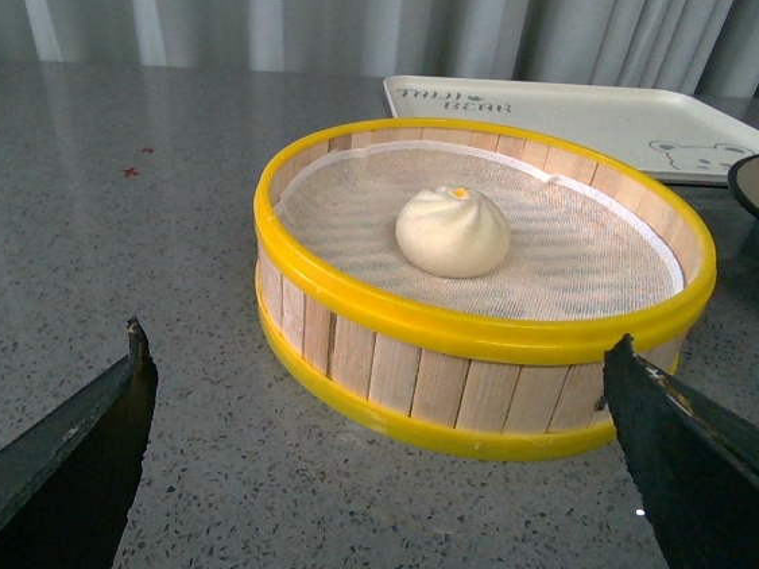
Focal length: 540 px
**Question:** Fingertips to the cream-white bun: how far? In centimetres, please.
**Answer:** 16.7

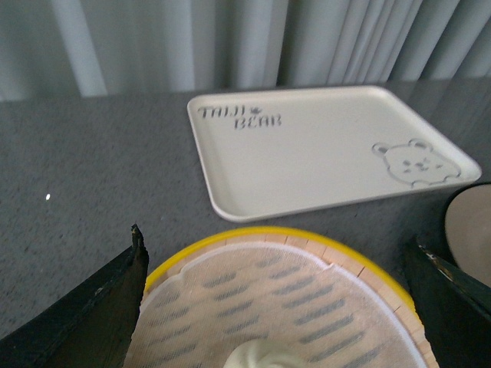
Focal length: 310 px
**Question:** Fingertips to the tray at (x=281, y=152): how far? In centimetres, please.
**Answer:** 34.5

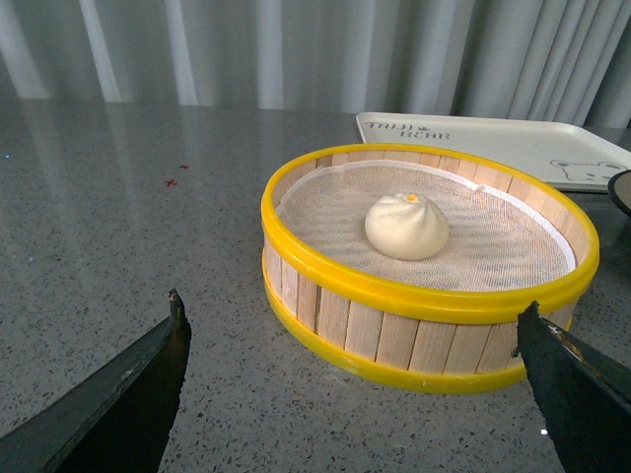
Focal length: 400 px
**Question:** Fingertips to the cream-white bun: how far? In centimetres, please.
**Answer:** 16.7

